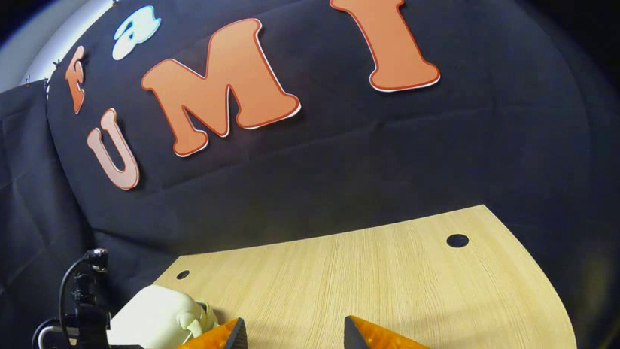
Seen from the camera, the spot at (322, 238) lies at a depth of 639mm.
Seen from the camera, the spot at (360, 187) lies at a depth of 556mm.
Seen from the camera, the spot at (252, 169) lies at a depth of 568mm.
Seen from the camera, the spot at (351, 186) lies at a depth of 558mm.
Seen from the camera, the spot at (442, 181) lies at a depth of 517mm.
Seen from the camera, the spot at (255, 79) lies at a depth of 471mm.
